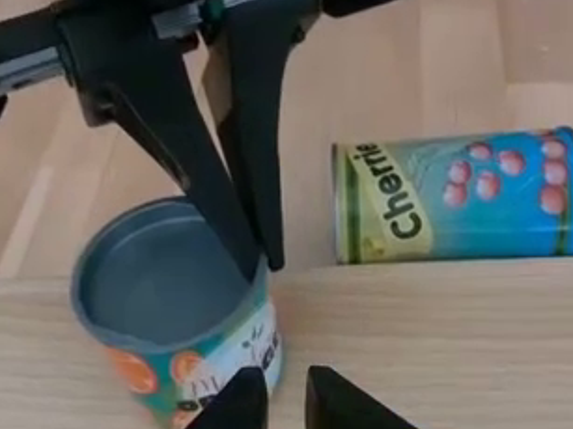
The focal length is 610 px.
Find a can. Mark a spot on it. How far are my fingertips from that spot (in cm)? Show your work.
Where the fingertips would meet: pixel (282, 389), depth ~ 11.0 cm
Can: pixel (471, 196), depth ~ 23.9 cm
Forward = object depth - fingertip depth = 23.9 - 11.0 = 12.9 cm
Right of the fingertips ~ 8.7 cm
Down from the fingertips ~ -5.4 cm
Distance = sqrt(forward**2 + right**2 + down**2) = sqrt(12.9**2 + 8.7**2 + (-5.4)**2) = 16.5 cm
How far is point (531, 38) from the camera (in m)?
0.370
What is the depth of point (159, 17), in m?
0.175
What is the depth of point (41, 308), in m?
0.268
